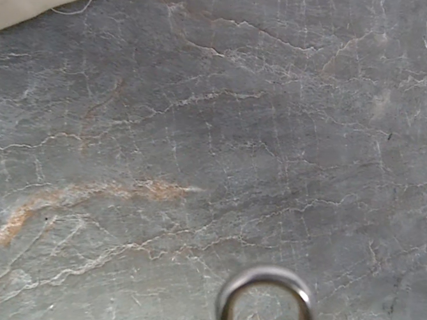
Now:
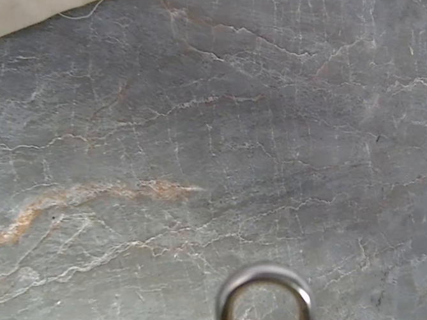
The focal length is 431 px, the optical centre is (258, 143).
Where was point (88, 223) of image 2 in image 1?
[82, 224]
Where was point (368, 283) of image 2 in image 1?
[379, 290]
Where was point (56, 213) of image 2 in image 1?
[49, 213]
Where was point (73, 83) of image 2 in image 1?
[66, 80]
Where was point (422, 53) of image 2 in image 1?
out of view
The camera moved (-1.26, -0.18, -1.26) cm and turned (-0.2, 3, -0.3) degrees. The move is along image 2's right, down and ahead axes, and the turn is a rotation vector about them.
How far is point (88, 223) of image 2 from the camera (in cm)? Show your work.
Same point in image 1: (82, 224)
Lens distortion: small, but non-square pixels can throw off triangulation
Depth ≈ 24.3 cm
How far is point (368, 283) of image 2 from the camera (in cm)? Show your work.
Same point in image 1: (379, 290)
Lens distortion: small, but non-square pixels can throw off triangulation
Depth ≈ 32.0 cm
